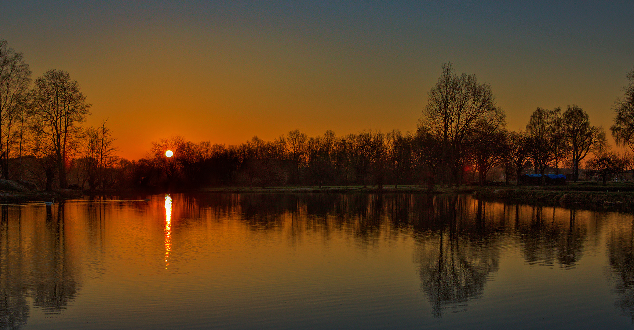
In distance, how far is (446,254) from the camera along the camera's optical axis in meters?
12.7

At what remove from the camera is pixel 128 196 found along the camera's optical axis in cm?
5038

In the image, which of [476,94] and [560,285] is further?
[476,94]

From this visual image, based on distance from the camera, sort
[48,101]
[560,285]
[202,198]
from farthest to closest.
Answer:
[202,198] > [48,101] > [560,285]

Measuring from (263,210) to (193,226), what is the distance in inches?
362

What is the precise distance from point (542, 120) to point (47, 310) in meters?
66.7

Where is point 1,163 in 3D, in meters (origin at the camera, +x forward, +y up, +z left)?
(35.25, 0.15, 28.40)

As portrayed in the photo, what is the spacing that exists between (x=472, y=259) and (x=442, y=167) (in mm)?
48136

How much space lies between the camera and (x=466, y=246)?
14.1 metres

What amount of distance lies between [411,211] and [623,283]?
1828 cm

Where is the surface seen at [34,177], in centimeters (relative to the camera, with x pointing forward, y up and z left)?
(5597, -177, 4033)

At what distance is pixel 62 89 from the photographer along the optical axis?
3859cm

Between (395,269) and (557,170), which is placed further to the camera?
(557,170)

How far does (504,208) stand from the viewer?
97.5 feet

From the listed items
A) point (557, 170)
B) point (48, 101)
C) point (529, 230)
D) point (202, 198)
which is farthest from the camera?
point (557, 170)

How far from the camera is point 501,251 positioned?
13289 mm

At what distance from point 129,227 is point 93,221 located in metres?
3.53

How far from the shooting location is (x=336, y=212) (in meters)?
27.0

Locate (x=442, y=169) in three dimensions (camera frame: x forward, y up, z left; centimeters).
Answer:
(5772, -65, -1844)

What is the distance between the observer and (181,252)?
13.0 metres

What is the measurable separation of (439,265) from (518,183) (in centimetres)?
5313

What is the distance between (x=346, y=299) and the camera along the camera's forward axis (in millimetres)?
8164
